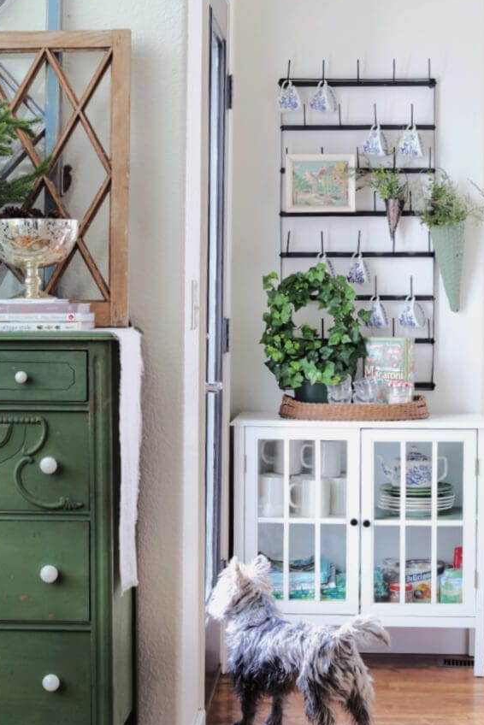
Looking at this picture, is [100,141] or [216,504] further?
[216,504]

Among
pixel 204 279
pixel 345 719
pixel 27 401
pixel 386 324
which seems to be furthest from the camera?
pixel 386 324

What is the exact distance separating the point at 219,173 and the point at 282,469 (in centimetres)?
101

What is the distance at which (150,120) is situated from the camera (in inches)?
90.0

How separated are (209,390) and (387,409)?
0.75 metres

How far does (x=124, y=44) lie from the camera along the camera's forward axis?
2230mm

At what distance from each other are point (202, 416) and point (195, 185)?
57cm

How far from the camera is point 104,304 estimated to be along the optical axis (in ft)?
7.36

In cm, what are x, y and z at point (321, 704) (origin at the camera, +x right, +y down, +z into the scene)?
(21, 90, 275)

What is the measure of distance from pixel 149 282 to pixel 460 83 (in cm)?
198

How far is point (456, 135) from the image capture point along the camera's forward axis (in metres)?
3.81

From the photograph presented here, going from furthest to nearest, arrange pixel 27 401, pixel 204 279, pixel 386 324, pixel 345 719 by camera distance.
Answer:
1. pixel 386 324
2. pixel 345 719
3. pixel 204 279
4. pixel 27 401

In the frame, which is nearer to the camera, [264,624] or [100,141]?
[100,141]

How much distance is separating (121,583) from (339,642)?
83 cm

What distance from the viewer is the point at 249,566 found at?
306cm

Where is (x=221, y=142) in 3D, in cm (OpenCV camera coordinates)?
(-7, -73, 348)

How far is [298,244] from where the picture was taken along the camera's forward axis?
3848 mm

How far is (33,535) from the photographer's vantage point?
80.2 inches

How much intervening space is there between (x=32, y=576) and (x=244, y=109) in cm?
227

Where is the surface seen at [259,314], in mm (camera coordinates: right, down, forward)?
(65, -178, 3865)

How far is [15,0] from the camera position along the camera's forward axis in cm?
237

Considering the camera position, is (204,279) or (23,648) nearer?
(23,648)

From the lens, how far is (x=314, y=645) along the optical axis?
108 inches
